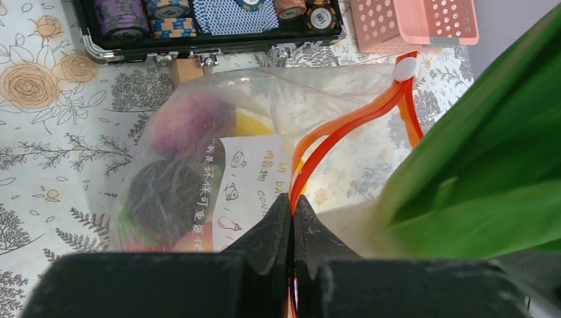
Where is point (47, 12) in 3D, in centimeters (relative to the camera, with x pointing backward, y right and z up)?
(-29.1, -20.4, 12.9)

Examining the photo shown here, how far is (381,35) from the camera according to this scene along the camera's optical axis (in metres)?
0.44

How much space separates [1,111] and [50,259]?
12.8cm

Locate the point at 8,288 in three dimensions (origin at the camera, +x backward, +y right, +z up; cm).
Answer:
(-26.5, -21.6, -10.3)

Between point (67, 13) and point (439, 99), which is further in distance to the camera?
point (439, 99)

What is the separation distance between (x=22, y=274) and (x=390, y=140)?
46.9cm

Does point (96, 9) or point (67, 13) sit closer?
point (96, 9)

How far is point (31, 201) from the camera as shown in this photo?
276 mm

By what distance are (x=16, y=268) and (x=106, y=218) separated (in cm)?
7.2

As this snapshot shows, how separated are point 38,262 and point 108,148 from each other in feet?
0.36

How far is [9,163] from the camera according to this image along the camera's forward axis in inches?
10.67

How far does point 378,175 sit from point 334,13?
0.24 meters

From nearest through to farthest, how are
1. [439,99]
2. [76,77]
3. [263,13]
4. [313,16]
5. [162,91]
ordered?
[76,77], [162,91], [263,13], [313,16], [439,99]

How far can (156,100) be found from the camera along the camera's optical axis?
332mm

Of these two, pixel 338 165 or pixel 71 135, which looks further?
pixel 338 165

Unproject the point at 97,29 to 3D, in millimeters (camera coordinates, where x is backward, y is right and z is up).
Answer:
(-279, -155, 110)

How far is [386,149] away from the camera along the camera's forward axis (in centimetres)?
50.0

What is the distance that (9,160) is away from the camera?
271 mm

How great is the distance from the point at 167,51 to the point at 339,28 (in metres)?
0.23

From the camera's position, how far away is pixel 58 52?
29.3 centimetres

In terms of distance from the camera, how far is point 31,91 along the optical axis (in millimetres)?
281

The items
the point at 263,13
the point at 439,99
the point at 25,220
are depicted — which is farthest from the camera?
the point at 439,99

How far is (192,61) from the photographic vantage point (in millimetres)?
327
